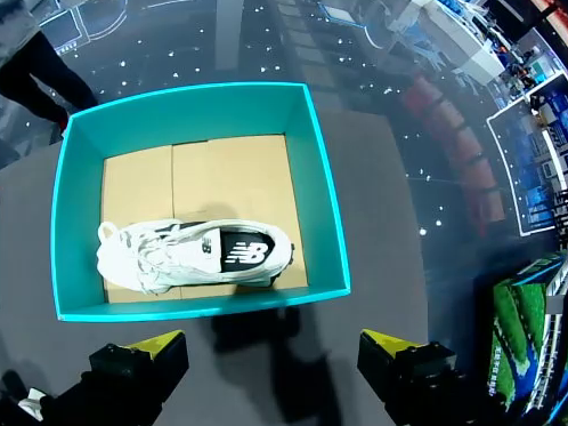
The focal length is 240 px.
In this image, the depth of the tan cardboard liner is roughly 15.9in.
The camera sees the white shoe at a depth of 11.1in.
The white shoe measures 3.1in across.
